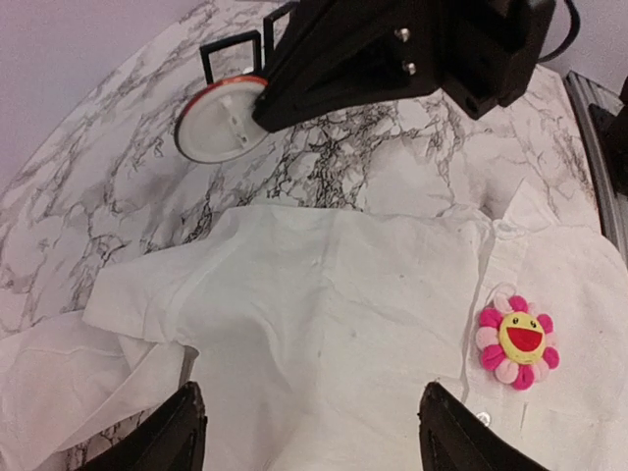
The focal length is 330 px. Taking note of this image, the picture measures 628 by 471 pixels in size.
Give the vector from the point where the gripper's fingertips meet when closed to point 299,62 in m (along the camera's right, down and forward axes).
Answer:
(-0.004, -0.111, 0.013)

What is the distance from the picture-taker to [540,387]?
18.8 cm

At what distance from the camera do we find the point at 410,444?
18.3cm

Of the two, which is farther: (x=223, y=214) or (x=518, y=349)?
(x=223, y=214)

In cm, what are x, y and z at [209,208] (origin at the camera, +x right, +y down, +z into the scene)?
(-9.1, -2.0, 29.0)

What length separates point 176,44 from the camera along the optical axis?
0.460 m

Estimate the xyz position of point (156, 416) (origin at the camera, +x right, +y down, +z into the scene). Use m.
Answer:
(-0.039, 0.047, 0.070)

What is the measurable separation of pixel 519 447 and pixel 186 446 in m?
0.222

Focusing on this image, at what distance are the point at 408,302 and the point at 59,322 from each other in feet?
0.971

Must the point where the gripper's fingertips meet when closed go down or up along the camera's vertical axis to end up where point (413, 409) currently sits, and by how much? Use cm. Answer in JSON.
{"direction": "down", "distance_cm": 6.6}

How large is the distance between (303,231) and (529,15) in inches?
8.50

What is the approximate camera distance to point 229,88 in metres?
0.104

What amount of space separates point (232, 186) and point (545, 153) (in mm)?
356

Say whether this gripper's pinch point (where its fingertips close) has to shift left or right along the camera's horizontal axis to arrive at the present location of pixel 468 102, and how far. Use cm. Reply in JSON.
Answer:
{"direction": "right", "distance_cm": 6.6}

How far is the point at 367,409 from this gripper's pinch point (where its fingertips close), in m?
0.127

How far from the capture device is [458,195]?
0.963 ft

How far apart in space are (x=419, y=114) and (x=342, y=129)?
0.095 m

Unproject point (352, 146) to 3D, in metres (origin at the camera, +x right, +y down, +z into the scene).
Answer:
(0.041, -0.084, 0.325)

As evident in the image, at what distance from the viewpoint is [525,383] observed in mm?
180

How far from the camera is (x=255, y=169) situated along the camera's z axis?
1.023ft

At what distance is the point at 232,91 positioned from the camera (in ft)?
0.348

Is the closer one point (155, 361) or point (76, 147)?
point (155, 361)

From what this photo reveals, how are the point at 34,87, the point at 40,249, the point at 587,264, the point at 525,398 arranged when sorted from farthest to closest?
the point at 34,87 > the point at 40,249 > the point at 587,264 > the point at 525,398

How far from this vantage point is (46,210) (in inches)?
11.66

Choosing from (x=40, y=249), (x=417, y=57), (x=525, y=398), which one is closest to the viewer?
(x=417, y=57)

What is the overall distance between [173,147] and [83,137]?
14.9 cm

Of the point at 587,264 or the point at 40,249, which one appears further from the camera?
the point at 40,249
